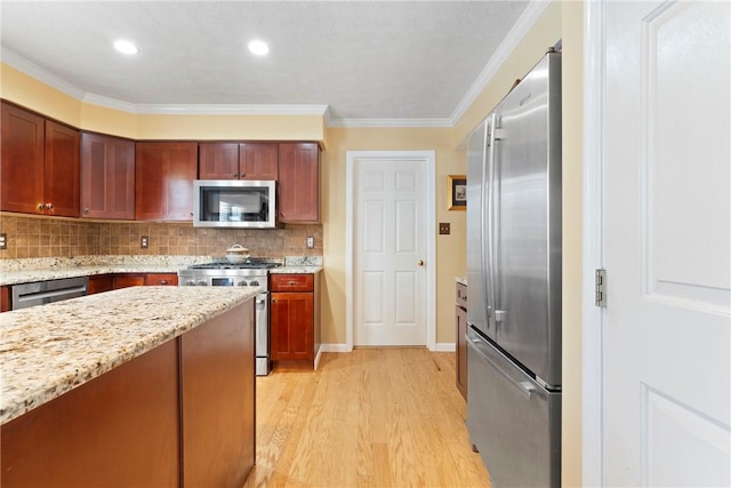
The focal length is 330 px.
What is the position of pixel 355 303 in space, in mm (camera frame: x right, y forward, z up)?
(-106, 3572, -649)

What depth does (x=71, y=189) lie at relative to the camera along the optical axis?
2.88 meters

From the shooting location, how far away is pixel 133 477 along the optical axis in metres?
0.80

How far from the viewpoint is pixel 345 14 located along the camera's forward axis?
1.87m

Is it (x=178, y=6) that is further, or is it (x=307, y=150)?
(x=307, y=150)

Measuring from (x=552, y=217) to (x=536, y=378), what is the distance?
1.89 feet

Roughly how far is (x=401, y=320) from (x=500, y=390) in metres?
2.20

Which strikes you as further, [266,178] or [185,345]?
[266,178]

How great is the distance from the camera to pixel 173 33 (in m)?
2.07

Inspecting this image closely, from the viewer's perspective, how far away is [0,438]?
50 centimetres

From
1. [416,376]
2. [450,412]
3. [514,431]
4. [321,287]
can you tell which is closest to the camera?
[514,431]

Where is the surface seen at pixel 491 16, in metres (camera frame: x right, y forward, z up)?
(0.72, 1.87, 1.30)

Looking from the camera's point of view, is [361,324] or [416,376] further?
[361,324]

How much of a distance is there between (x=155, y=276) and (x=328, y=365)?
1783mm

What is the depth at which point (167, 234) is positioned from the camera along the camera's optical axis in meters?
3.51

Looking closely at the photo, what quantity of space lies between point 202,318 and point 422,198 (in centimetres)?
289

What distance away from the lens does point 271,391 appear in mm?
2559

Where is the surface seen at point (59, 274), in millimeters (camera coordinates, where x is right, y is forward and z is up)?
(-2292, 2453, -231)

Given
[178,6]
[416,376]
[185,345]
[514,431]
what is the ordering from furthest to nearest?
[416,376], [178,6], [514,431], [185,345]

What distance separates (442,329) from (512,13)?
2.76 m

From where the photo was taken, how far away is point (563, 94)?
1.02 m

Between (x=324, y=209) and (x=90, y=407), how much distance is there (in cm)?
291

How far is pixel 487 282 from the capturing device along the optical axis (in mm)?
1481
